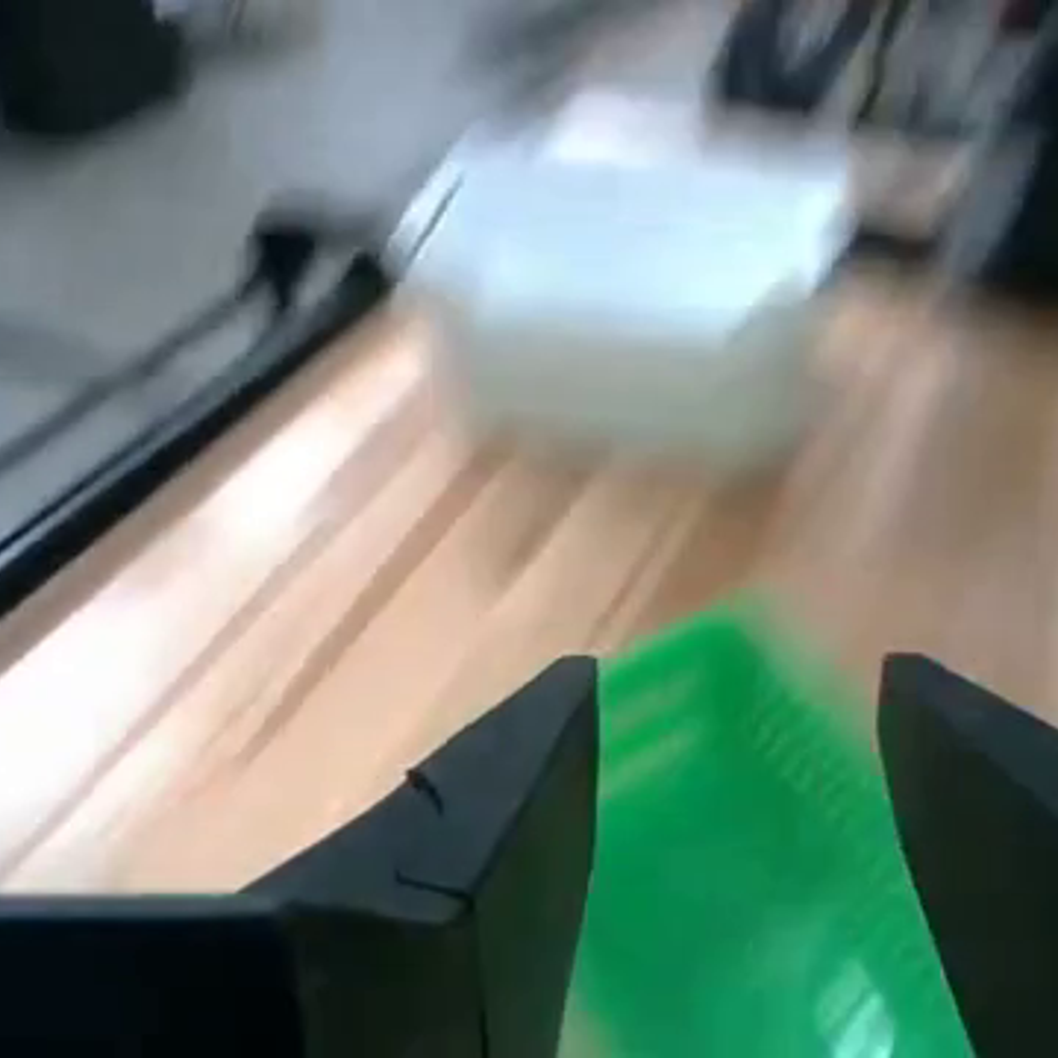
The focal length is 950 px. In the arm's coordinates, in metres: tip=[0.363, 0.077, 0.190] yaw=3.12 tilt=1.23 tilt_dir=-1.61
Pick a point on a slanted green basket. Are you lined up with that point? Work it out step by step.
Slanted green basket: at (730, 839)
Going straight down, the gripper lands: below the picture
Gap right in the picture ≈ 0.018 m
Gap up in the picture ≈ 0.108 m
Picture right, in the arm's axes = (cos(yaw), sin(yaw)) = (cos(3.12), sin(3.12)) = (-1.000, 0.022)
Picture up, in the arm's axes = (-sin(yaw), cos(yaw)) = (-0.022, -1.000)
Move = gap right * picture right + gap up * picture up = 0.018 * (-1.000, 0.022) + 0.108 * (-0.022, -1.000) = (-0.020, -0.108) m
Target = tip + move = (0.363, 0.077) + (-0.020, -0.108) = (0.343, -0.031) m
Distance to move = sqrt((-0.020)^2 + (-0.108)^2) = 0.110 m
Lined up (within 0.02 m)? 0.110 >= 0.02, so no
